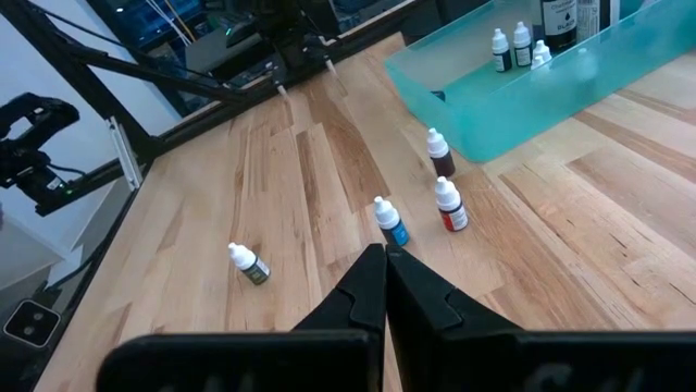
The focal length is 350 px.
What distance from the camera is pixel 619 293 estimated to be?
200 mm

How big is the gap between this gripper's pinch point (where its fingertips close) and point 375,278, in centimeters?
3.1

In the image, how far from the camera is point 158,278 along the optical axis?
404mm

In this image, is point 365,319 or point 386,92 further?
point 386,92

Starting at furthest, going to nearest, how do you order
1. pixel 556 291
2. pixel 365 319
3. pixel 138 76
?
pixel 138 76
pixel 556 291
pixel 365 319

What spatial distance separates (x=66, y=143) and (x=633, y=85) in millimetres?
3123

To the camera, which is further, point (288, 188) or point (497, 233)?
point (288, 188)

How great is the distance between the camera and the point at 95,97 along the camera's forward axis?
0.637 meters

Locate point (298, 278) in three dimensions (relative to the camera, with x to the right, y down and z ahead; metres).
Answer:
(-0.050, 0.072, 0.314)

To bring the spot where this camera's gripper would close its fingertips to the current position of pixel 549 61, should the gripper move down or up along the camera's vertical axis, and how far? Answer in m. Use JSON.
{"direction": "up", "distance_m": 0.126}

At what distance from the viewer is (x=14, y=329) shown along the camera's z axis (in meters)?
0.354

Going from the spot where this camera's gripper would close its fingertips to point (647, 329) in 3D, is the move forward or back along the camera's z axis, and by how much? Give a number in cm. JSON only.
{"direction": "forward", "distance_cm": 7.3}

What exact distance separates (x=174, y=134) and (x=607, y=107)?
73.5 centimetres

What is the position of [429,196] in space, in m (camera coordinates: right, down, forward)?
(0.068, 0.000, 0.322)

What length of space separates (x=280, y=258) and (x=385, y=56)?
44.1 cm

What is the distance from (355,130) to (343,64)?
277 millimetres

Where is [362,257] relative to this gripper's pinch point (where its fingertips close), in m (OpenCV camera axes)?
(-0.008, -0.003, -0.016)

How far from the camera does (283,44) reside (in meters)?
0.666

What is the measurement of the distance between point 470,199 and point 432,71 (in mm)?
215

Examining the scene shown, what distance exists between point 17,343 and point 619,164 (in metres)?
0.573

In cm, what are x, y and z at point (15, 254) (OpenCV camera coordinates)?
(-224.6, 38.1, 231.4)

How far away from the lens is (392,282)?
0.276ft

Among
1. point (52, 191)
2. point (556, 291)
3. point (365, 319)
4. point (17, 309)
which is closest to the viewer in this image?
point (365, 319)

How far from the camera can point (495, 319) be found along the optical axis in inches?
2.40

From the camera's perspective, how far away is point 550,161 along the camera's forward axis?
29.2 cm

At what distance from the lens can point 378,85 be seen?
0.546 metres

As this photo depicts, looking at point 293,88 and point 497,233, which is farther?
point 293,88
